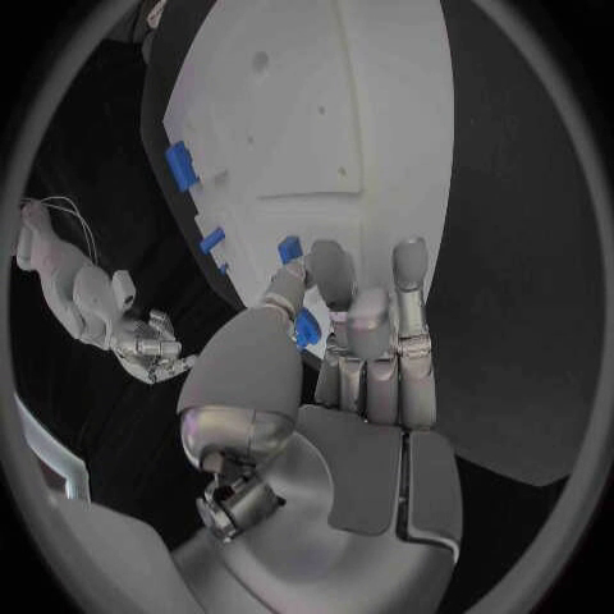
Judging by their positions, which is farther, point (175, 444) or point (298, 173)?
point (175, 444)

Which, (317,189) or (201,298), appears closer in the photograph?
(317,189)

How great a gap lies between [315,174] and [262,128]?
5.4 centimetres

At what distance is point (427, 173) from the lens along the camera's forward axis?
6.7 cm

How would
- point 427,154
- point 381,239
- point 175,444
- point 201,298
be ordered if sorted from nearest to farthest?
point 427,154 → point 381,239 → point 175,444 → point 201,298

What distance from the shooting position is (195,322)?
982mm

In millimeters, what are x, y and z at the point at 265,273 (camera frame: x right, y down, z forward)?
(-62, -39, 245)

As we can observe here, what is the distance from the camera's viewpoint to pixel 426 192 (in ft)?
0.24

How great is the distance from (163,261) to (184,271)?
169 mm

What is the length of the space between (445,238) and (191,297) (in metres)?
1.41

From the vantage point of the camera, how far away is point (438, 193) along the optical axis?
6.9 cm

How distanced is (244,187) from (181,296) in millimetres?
1242

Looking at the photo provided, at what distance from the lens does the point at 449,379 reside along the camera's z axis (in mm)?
133

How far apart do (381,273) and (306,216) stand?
7.1 cm

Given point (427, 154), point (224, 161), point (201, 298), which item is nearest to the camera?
point (427, 154)

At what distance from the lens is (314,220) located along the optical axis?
133 mm

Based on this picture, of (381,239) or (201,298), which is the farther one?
(201,298)

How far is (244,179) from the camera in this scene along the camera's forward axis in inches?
6.07

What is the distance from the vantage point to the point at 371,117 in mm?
67

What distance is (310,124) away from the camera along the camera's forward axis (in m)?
0.08

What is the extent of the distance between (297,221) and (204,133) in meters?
0.14

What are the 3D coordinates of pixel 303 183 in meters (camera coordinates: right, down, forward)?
(-0.003, -0.071, 0.113)

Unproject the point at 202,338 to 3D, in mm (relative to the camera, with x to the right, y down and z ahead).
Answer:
(-619, 147, 904)
